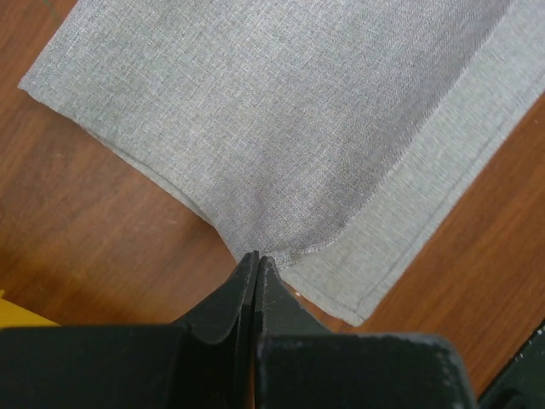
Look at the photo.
Query: What depth does the camera see the spot at pixel [48, 137] at?
Result: It's roughly 20cm from the lens.
Query: Find which of the spot at pixel [352, 141] and the spot at pixel [530, 268] lies farther from the camera.
Result: The spot at pixel [530, 268] lies farther out.
Query: Guess how far the spot at pixel [238, 390] is from the lens.
Result: 7cm from the camera.
Query: the depth at the spot at pixel [437, 74]?
Result: The depth is 22cm.
Query: How far do you reckon the spot at pixel [139, 153] is from the spot at pixel [530, 268]?
Result: Somewhere around 32cm.
Query: need distance the spot at pixel [48, 137] to the spot at pixel [352, 141]
Result: Around 19cm, point to point.
Query: What is the depth value of the spot at pixel [139, 153]?
Result: Roughly 20cm.
